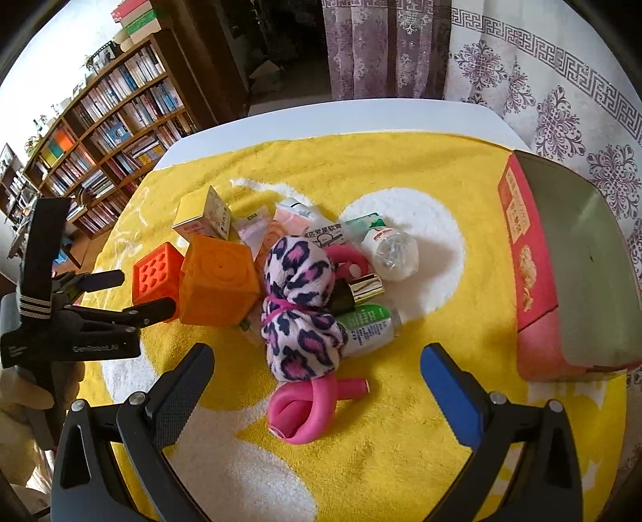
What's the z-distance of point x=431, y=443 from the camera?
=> Point x=431, y=443 sits about 13.4 centimeters away.
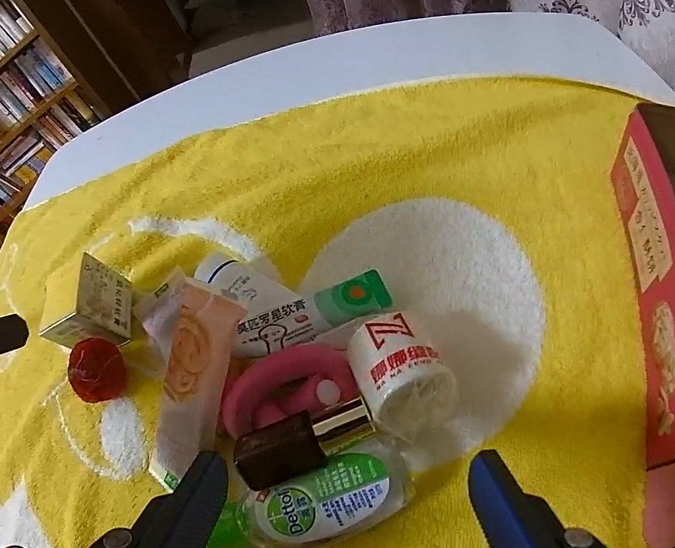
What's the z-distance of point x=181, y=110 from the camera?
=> Point x=181, y=110 sits about 41.4 centimeters away.
